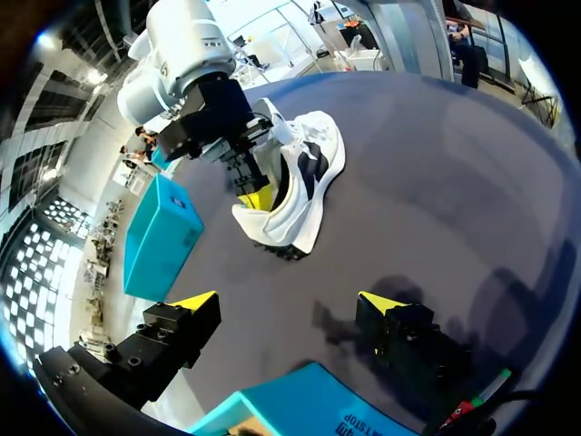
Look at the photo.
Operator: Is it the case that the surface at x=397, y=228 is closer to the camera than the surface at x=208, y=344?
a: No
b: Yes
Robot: b
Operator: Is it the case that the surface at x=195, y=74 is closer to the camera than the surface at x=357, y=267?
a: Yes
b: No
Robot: a
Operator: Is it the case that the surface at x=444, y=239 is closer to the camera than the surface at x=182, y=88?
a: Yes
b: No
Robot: b
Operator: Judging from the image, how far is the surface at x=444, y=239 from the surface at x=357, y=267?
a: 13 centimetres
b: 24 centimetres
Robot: a
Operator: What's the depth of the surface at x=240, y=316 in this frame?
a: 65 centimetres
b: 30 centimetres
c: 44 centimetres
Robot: b
